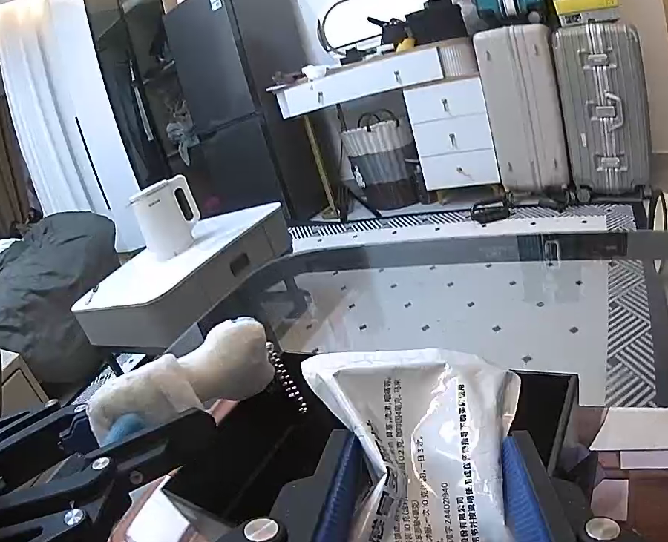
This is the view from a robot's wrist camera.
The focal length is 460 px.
- What is the depth value of the white printed pouch at [446, 474]? Measure in mm. Roughly is fine.
= 102
